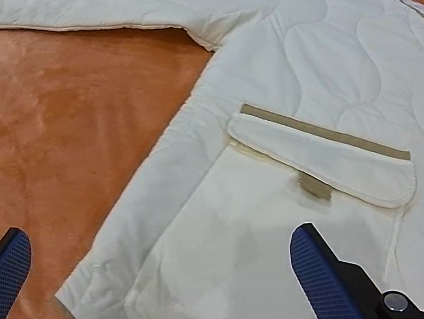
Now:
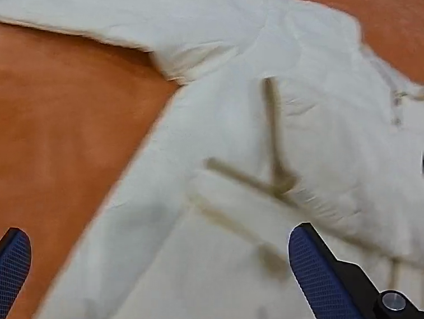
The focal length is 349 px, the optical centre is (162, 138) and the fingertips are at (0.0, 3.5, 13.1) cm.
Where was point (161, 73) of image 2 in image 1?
[201, 46]
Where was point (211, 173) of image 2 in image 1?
[245, 116]
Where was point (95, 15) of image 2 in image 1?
[131, 9]
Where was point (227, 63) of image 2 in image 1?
[254, 26]
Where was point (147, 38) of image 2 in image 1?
[177, 17]
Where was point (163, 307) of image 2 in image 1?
[203, 234]
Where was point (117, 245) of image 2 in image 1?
[161, 184]
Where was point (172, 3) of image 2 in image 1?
out of view
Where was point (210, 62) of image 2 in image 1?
[239, 27]
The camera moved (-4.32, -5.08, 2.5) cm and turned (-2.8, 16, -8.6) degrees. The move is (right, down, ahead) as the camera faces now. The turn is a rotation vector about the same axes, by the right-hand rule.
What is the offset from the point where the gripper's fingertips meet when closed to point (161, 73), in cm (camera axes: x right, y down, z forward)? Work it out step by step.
Match in image 1: (201, 46)
Lens distortion: small
Without the rotation = (201, 46) rotated by (2.8, -16, 8.6) degrees = (118, 27)
Disparity in y = 27 - 73 = -46 px
Pixels from centre = 27 - 138 = -111 px
Depth = (focal length · move down - pixels from centre · move ahead) / disparity = (349 · (-5.08) - (-111) · 2.5) / (-46) = (-1772.92 - (-277.5)) / (-46) = -1495.42 / (-46) = 32.5 cm
Right of the camera = (x - centre x) · depth / focal length = (161 - 162) · 32.5 / 349 = -0.1 cm
Down from the camera = (y - centre y) · depth / focal length = (73 - 138) · 32.5 / 349 = -6.1 cm
From the fingertips = (right, down, depth) - fingertips = (-0.1, -6.1, 32.5) - (0.0, 3.5, 13.1) = (-0.1, -9.6, 19.4) cm
Between the fingers? no
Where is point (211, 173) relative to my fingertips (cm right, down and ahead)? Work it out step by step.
Match in image 1: (245, 116)
Lens distortion: small
Without the rotation = (245, 116) rotated by (2.8, -16, 8.6) degrees = (150, 105)
Disparity in y = 105 - 173 = -68 px
Pixels from centre = 105 - 138 = -33 px
Depth = (focal length · move down - pixels from centre · move ahead) / disparity = (349 · (-5.08) - (-33) · 2.5) / (-68) = (-1772.92 - (-82.5)) / (-68) = -1690.42 / (-68) = 24.9 cm
Right of the camera = (x - centre x) · depth / focal length = (211 - 162) · 24.9 / 349 = 3.5 cm
Down from the camera = (y - centre y) · depth / focal length = (173 - 138) · 24.9 / 349 = 2.5 cm
From the fingertips = (right, down, depth) - fingertips = (3.5, 2.5, 24.9) - (0.0, 3.5, 13.1) = (3.5, -1.0, 11.8) cm
Between the fingers? no
